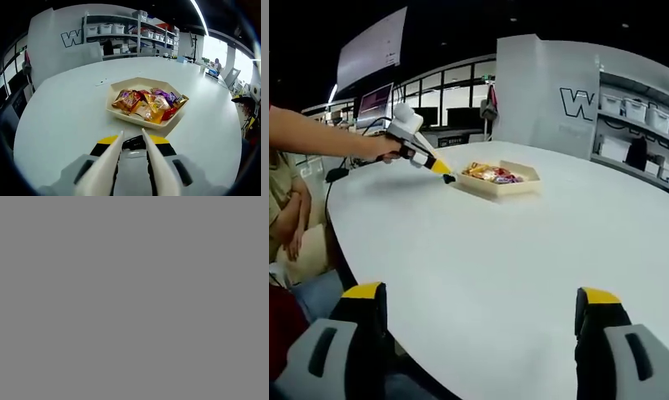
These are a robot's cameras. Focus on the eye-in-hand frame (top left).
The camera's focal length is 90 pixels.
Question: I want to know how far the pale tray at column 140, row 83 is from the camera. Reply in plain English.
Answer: It's roughly 303 mm from the lens.

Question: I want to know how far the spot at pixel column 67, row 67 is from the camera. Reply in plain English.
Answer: It's roughly 682 mm from the lens.

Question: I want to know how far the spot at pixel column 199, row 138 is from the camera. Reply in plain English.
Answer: It's roughly 130 mm from the lens.

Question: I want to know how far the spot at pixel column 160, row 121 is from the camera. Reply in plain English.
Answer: It's roughly 162 mm from the lens.

